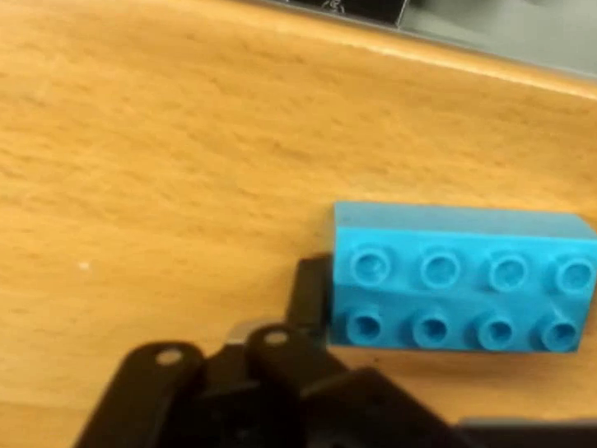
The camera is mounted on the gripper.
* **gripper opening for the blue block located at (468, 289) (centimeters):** 3.9
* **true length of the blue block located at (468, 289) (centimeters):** 6.7
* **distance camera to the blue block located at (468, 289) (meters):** 0.155
